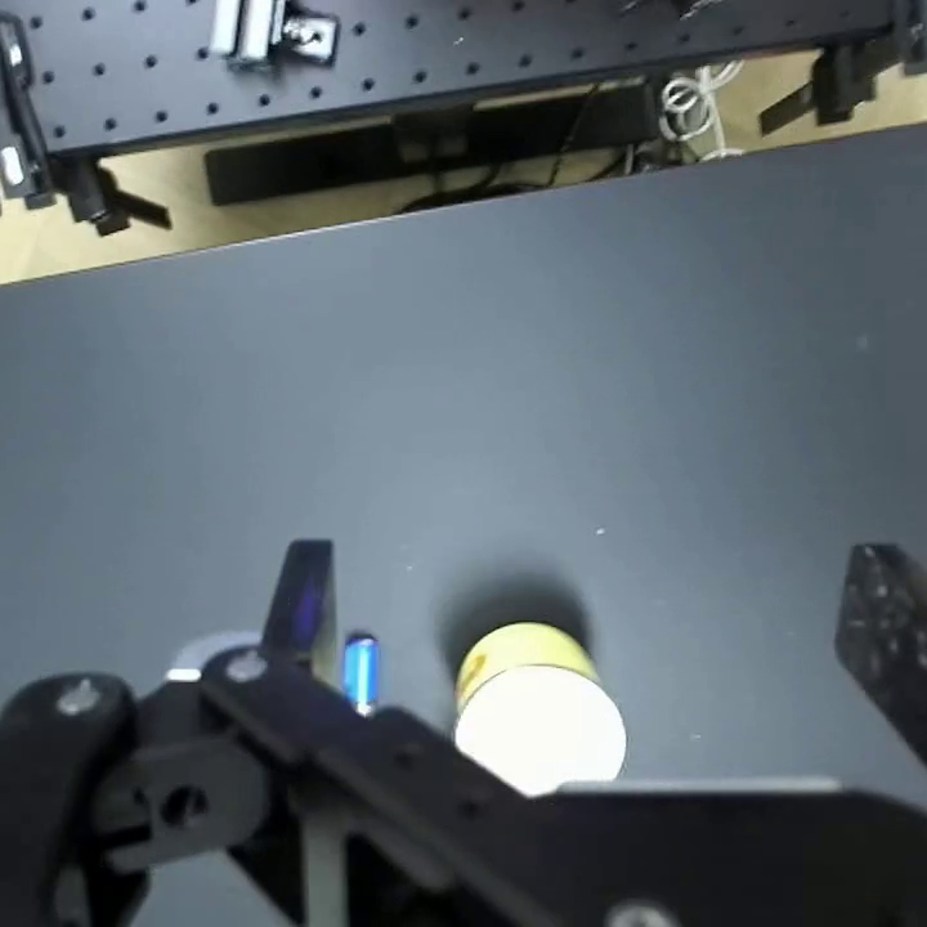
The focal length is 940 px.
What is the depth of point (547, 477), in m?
0.58
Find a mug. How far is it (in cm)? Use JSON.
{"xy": [534, 721], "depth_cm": 51.9}
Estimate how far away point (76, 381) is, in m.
0.57
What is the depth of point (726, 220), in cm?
55.5
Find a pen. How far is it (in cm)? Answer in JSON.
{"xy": [361, 671], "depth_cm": 59.4}
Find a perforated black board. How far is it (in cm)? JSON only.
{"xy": [425, 58], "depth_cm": 53.7}
